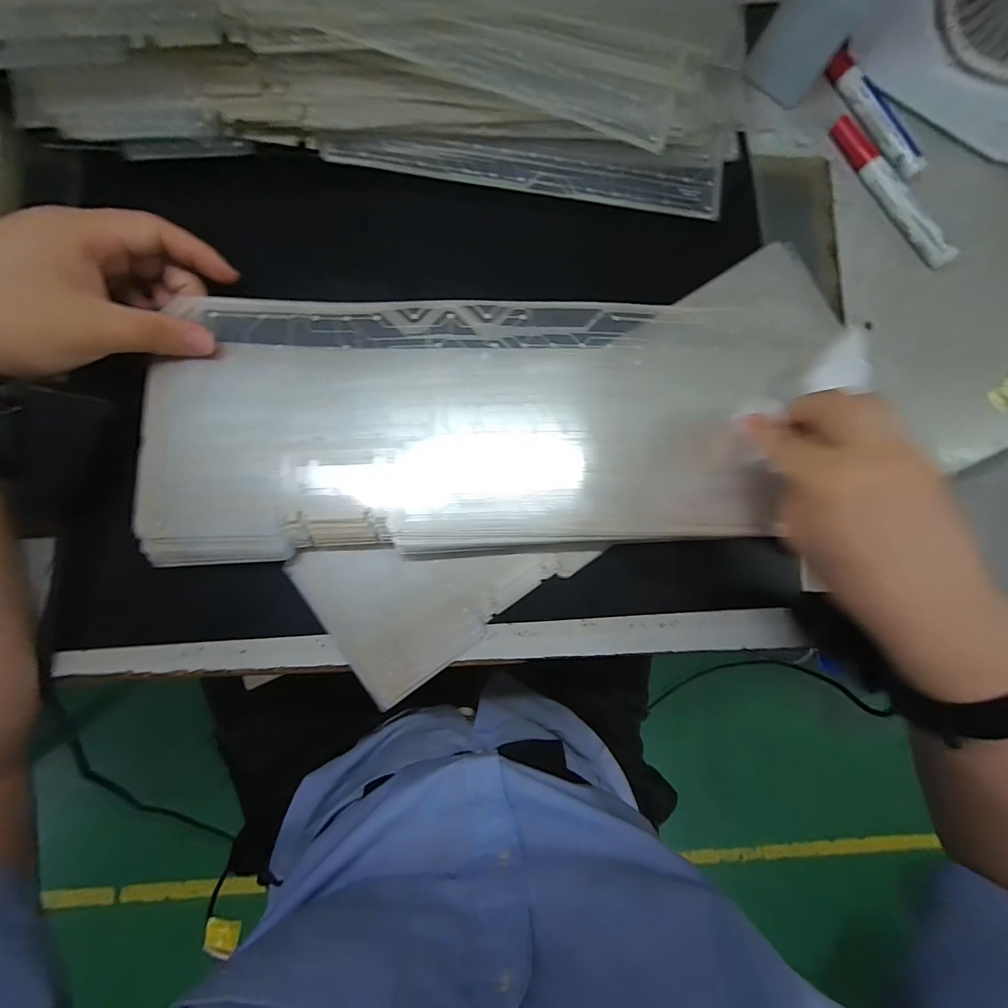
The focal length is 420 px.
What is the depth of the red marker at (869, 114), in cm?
33.4
